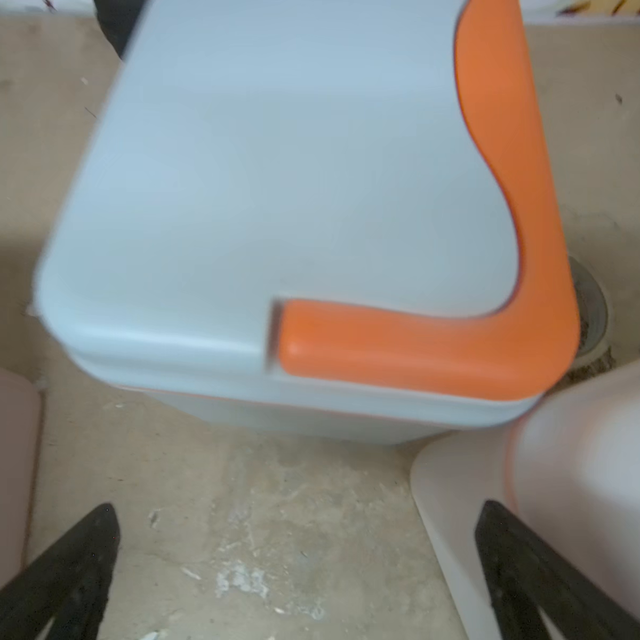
lateral offset of the blue kit near x=284, y=193 from the gripper fingers?

0.4 cm left

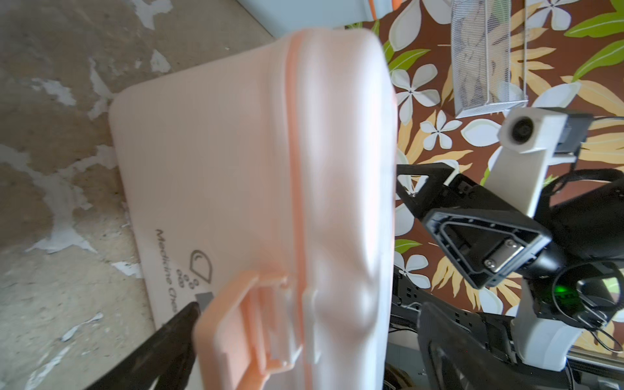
lateral offset of the peach latch near x=235, y=321 from the gripper fingers?
[a] 2.5 cm left
[b] 2.5 cm right

[a]

